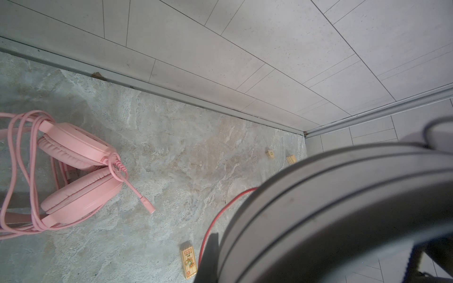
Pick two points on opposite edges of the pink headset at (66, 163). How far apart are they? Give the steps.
True span ≈ 14.6 cm
Edge pixels: (60, 123), (77, 223)
Span in pixels = sqrt((77 - 60)^2 + (223 - 123)^2) = 101 px
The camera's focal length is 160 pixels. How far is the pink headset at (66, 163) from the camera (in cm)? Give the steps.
Depth = focal length * true span / span in pixels = 160 * 14.6 / 101 = 23.1 cm
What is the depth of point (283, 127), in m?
0.73
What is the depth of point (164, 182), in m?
0.39
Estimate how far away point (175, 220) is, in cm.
38.7
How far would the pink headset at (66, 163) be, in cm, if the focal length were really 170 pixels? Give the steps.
Depth = focal length * true span / span in pixels = 170 * 14.6 / 101 = 24.6 cm
